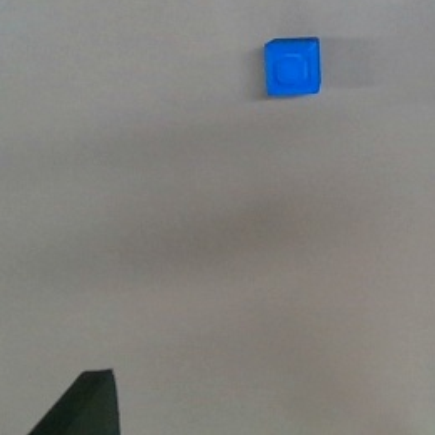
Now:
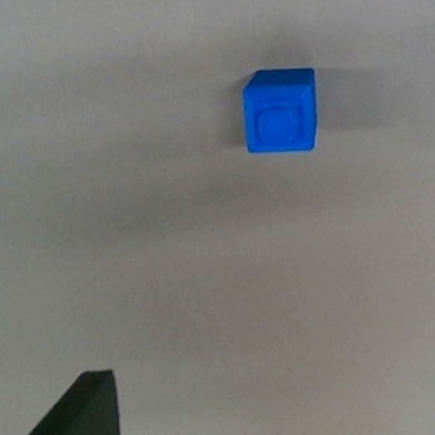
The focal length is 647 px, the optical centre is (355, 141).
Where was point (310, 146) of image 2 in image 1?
[316, 90]
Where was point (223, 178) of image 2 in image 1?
[245, 126]
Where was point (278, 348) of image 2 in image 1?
[287, 273]
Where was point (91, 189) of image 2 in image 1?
[138, 135]
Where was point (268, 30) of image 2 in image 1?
[283, 6]
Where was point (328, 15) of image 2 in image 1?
out of view
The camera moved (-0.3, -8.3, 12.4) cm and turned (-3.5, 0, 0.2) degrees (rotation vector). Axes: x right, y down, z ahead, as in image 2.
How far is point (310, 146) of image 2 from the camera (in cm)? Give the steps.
Same point in image 1: (316, 90)
Lens distortion: small
Without the rotation = (316, 90) rotated by (3.5, 0, -0.2) degrees = (315, 50)
Disparity in y = 50 - 146 = -96 px
Pixels from centre = 50 - 141 = -91 px
Depth = (focal length * move down - pixels from centre * move ahead) / disparity = (647 * (-8.3) - (-91) * 12.4) / (-96) = (-5370.1 - (-1128.4)) / (-96) = -4241.7 / (-96) = 44.2 cm
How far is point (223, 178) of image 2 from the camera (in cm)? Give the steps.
Same point in image 1: (245, 126)
Lens distortion: small
Without the rotation = (245, 126) rotated by (3.5, 0, -0.2) degrees = (245, 87)
Disparity in y = 87 - 178 = -91 px
Pixels from centre = 87 - 141 = -54 px
Depth = (focal length * move down - pixels from centre * move ahead) / disparity = (647 * (-8.3) - (-54) * 12.4) / (-91) = (-5370.1 - (-669.6)) / (-91) = -4700.5 / (-91) = 51.7 cm
